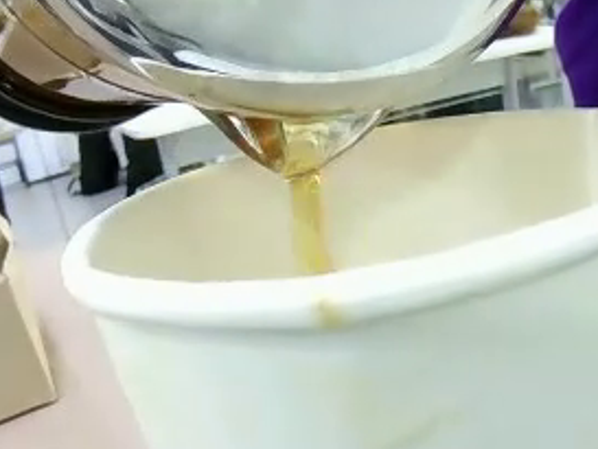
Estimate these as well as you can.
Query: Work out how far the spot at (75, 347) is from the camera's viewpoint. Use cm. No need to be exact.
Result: 58 centimetres.
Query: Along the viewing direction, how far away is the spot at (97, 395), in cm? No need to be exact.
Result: 50 centimetres.
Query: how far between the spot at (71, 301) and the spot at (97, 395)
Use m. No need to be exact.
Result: 0.20 metres.
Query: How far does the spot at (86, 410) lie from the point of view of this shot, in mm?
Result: 484 millimetres.
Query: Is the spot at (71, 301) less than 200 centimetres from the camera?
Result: Yes.
